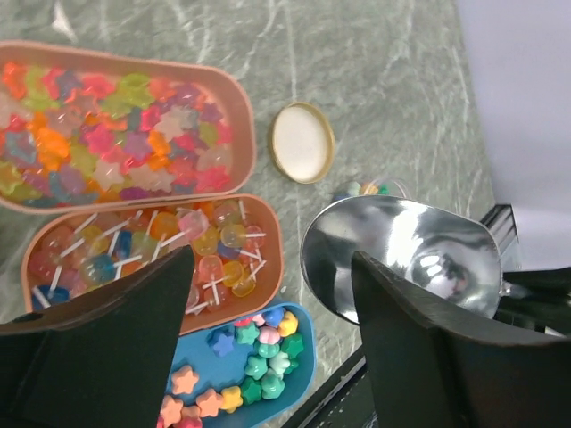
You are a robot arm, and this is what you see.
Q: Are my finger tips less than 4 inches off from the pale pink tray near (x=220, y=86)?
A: No
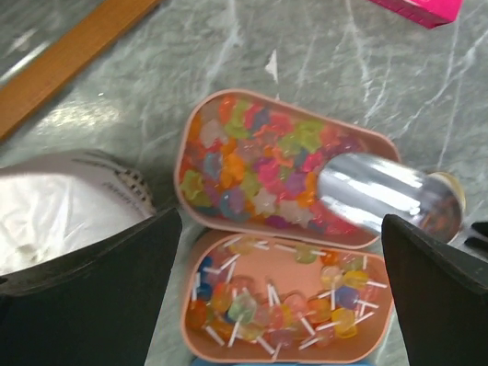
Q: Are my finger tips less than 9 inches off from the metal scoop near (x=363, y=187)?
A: Yes
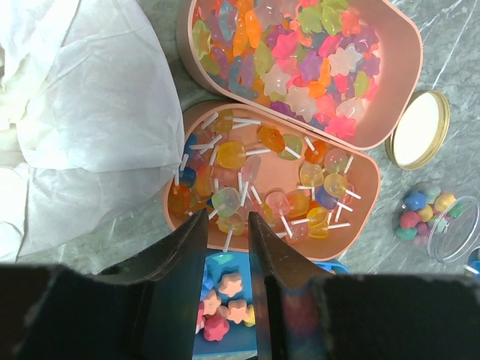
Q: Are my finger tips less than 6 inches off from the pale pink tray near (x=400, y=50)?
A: No
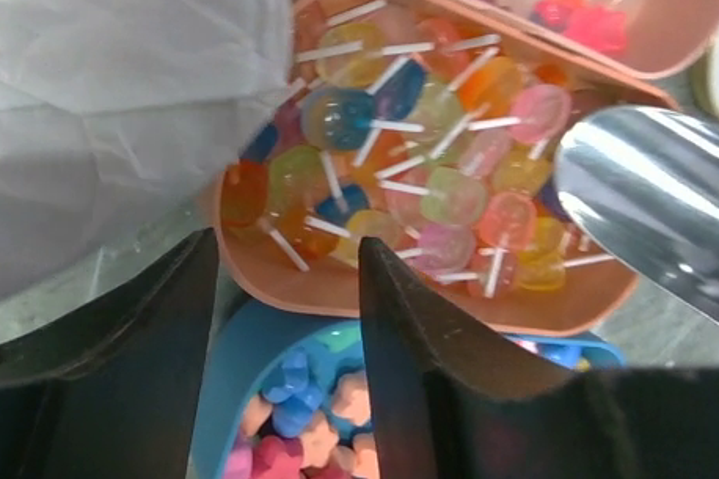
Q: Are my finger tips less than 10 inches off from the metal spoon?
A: Yes
